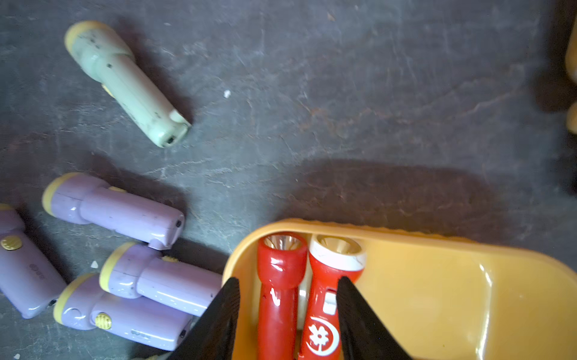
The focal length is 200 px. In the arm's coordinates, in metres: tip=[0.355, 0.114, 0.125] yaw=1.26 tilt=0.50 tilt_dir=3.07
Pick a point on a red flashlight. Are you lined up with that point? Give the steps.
Red flashlight: at (281, 251)
Spot straight below the gripper: (297, 243)
Offset right in the picture: about -0.013 m
Offset up in the picture: about -0.004 m
Picture right, in the arm's axes = (cos(yaw), sin(yaw)) = (cos(1.26), sin(1.26)) = (0.306, 0.952)
Picture up, in the arm's axes = (-sin(yaw), cos(yaw)) = (-0.952, 0.306)
Move = offset right * picture right + offset up * picture up = -0.013 * (0.306, 0.952) + (-0.004) * (-0.952, 0.306) = (0.000, -0.014) m
New position = tip + move = (0.355, 0.114) + (0.000, -0.014) = (0.355, 0.100) m
Length of the move = sqrt(0.000^2 + (-0.014)^2) = 0.014 m
Lined up (within 0.02 m)? 0.014 < 0.02, so yes
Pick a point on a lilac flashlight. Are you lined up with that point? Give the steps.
Lilac flashlight: at (81, 199)
Spot straight below the gripper: (297, 243)
Offset right in the picture: about -0.204 m
Offset up in the picture: about 0.031 m
Picture right, in the arm's axes = (cos(yaw), sin(yaw)) = (cos(1.26), sin(1.26)) = (0.306, 0.952)
Picture up, in the arm's axes = (-sin(yaw), cos(yaw)) = (-0.952, 0.306)
Move = offset right * picture right + offset up * picture up = -0.204 * (0.306, 0.952) + 0.031 * (-0.952, 0.306) = (-0.092, -0.185) m
New position = tip + move = (0.355, 0.114) + (-0.092, -0.185) = (0.263, -0.071) m
Length of the move = sqrt((-0.092)^2 + (-0.185)^2) = 0.207 m
Lined up (within 0.02 m)? 0.207 >= 0.02, so no
